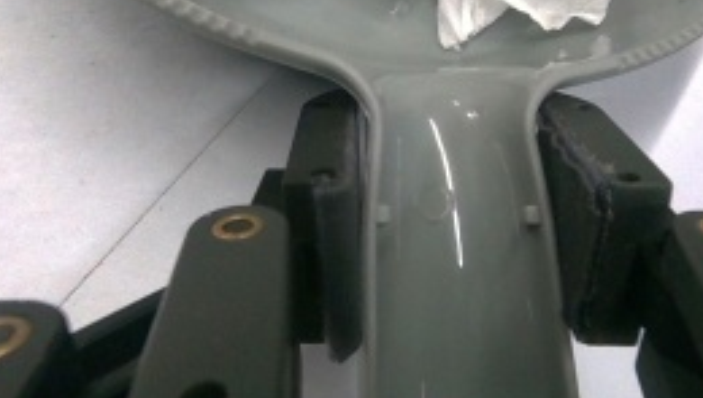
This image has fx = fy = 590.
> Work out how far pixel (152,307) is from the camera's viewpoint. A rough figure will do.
8 cm.
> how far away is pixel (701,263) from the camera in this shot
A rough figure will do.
Approximately 7 cm.
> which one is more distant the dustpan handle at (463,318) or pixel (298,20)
My answer is pixel (298,20).
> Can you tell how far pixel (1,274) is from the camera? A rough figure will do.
I'd estimate 11 cm.
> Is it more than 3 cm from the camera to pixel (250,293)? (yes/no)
Yes
